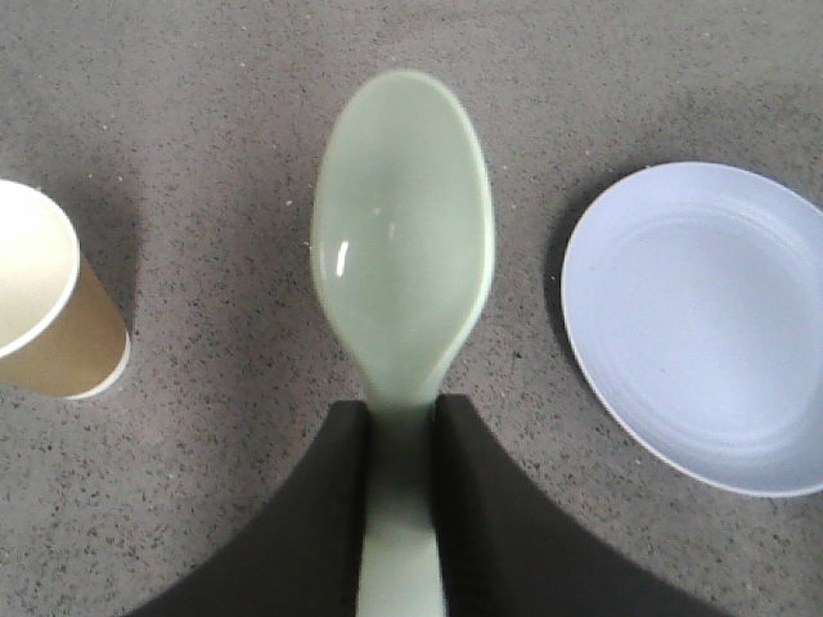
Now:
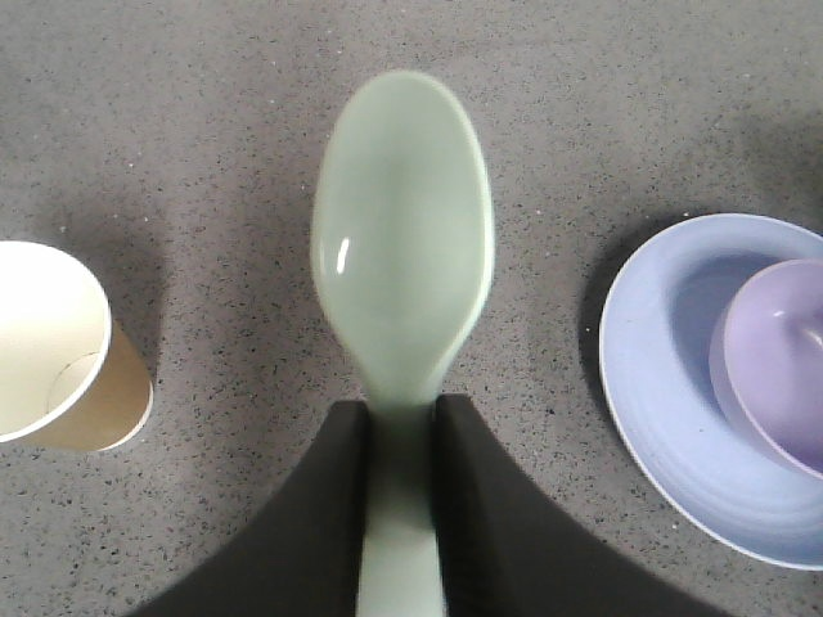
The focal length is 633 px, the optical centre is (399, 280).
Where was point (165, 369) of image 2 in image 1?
[141, 321]
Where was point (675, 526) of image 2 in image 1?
[639, 461]
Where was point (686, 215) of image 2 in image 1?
[646, 166]
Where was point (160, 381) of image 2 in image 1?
[136, 332]
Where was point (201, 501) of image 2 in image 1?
[178, 445]
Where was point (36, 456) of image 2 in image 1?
[17, 405]
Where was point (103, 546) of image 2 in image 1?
[83, 489]
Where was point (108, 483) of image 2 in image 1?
[87, 430]
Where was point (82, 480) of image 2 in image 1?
[62, 426]
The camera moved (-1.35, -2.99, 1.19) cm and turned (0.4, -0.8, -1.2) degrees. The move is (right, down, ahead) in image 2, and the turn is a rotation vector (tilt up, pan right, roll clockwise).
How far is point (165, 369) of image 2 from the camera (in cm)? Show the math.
Match in image 1: (141, 321)
Lens distortion: small
Corrected for the turn = (141, 321) rotated by (-0.4, 0.8, 1.2) degrees = (150, 320)
Disparity in y = 320 − 369 = -49 px
Pixels from centre = 320 − 280 = 40 px
Depth = (focal length × move down − pixels from centre × move ahead) / disparity = (633 × (-2.99) − 40 × 1.19) / (-49) = (-1892.67 − 47.6) / (-49) = -1940.27 / (-49) = 39.6 cm
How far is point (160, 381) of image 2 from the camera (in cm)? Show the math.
Match in image 1: (136, 332)
Lens distortion: small
Corrected for the turn = (136, 332) rotated by (-0.4, 0.8, 1.2) degrees = (145, 331)
Disparity in y = 331 − 381 = -50 px
Pixels from centre = 331 − 280 = 51 px
Depth = (focal length × move down − pixels from centre × move ahead) / disparity = (633 × (-2.99) − 51 × 1.19) / (-50) = (-1892.67 − 60.69) / (-50) = -1953.36 / (-50) = 39.1 cm
